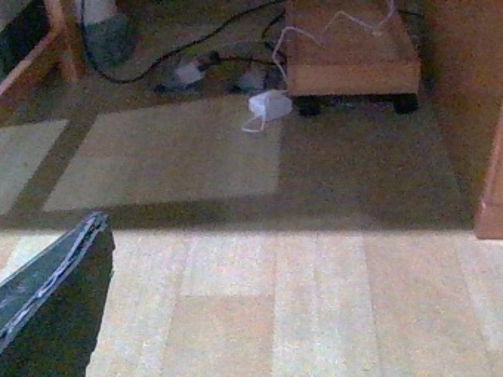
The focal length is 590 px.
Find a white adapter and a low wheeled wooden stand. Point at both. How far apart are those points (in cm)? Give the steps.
White adapter: pixel (271, 105), depth ~ 114.3 cm
Low wheeled wooden stand: pixel (355, 61), depth ~ 116.8 cm
Offset in the image plane ~ 18.7 cm
Depth offset = 116.8 - 114.3 = 2.5 cm
Straight-line distance = sqrt(offset in the image plane**2 + depth offset**2) = sqrt(18.7**2 + 2.5**2) = 18.9 cm
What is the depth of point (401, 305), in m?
0.765
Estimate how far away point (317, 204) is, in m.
0.938
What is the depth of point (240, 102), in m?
1.207
